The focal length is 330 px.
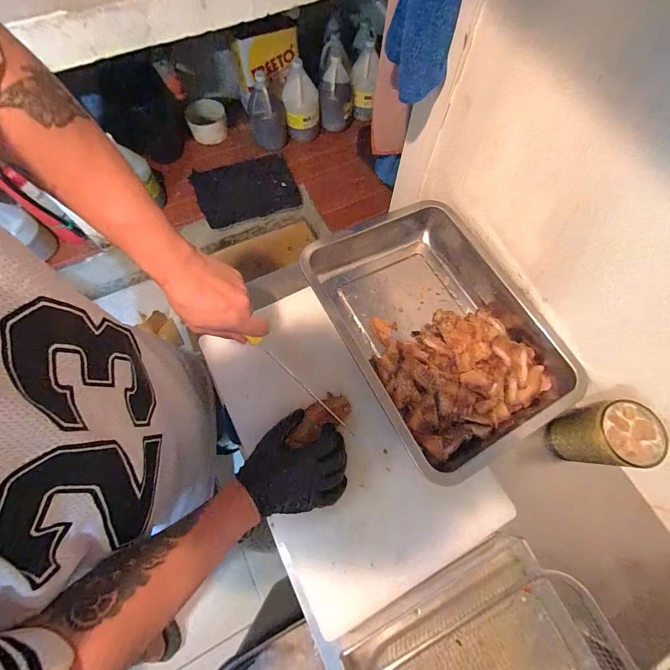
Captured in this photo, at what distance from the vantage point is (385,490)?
459 mm

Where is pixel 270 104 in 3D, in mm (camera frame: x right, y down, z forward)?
(-249, -885, 1280)

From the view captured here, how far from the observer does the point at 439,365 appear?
48.8 centimetres

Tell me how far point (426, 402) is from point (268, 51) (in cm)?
137.7

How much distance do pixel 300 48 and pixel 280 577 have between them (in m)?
1.76

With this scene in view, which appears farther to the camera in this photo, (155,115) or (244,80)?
(155,115)

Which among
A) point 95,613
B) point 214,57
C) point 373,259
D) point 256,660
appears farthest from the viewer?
point 214,57

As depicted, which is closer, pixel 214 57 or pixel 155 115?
pixel 214 57

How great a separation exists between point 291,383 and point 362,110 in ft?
4.25

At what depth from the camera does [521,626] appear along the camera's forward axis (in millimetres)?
417

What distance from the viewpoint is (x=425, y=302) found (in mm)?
573

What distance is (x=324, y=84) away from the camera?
50.24 inches

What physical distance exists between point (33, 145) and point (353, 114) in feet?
4.41

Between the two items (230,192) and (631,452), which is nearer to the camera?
(631,452)

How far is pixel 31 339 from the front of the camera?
0.24 m

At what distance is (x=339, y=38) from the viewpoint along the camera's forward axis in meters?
1.19

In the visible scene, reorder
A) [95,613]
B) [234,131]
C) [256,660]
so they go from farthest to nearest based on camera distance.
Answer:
[234,131], [256,660], [95,613]

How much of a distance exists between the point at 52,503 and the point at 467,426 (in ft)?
1.50

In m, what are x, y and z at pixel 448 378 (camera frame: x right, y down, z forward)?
(0.163, 0.062, 0.479)

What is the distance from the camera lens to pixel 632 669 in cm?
35.2

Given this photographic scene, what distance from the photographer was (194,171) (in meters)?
1.40

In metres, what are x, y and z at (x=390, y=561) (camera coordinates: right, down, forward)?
(0.073, 0.297, 0.437)

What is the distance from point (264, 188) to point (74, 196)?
3.522 feet
